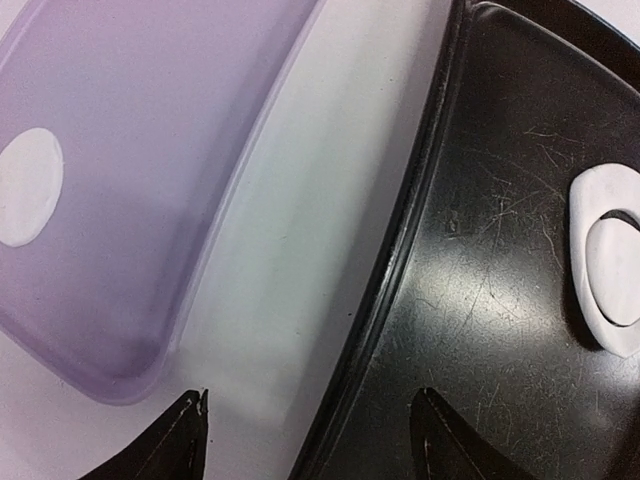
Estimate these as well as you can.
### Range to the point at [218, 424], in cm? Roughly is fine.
13

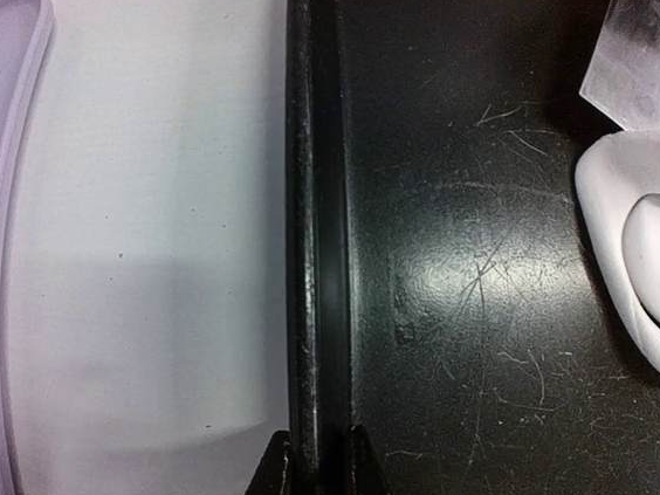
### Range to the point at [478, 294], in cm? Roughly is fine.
10

